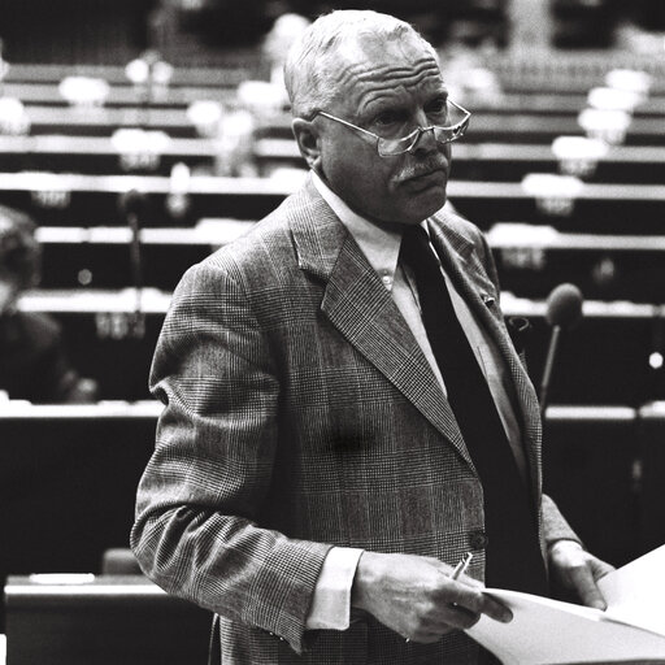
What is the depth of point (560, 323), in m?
4.367
